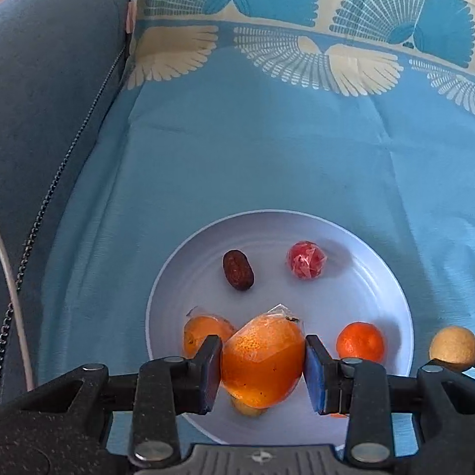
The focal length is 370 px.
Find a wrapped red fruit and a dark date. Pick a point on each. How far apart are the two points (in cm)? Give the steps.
Wrapped red fruit: at (306, 260), depth ≈ 28.9 cm
Dark date: at (237, 268), depth ≈ 28.7 cm
Difference in the image plane ≈ 5.4 cm
Depth difference = 28.9 - 28.7 = 0.2 cm
Distance = √(difference in the image plane² + depth difference²) = √(5.4² + 0.2²) = 5.4 cm
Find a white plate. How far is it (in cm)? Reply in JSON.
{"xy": [354, 280], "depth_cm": 30.4}
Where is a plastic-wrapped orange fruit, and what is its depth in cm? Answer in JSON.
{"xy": [262, 363], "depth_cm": 12.8}
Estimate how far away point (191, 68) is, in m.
0.469
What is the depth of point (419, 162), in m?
0.413
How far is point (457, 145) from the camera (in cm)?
44.1
